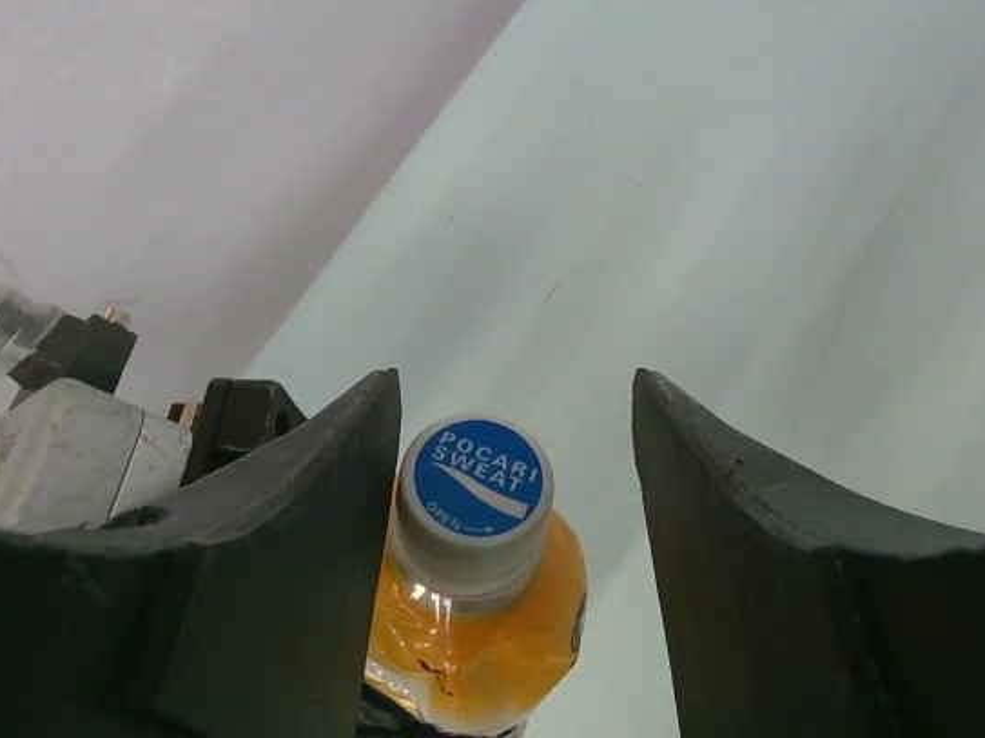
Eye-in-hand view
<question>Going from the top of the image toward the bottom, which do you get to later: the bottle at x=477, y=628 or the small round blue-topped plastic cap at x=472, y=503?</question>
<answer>the bottle</answer>
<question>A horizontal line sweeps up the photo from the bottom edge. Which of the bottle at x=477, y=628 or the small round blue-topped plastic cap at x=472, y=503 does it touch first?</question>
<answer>the bottle</answer>
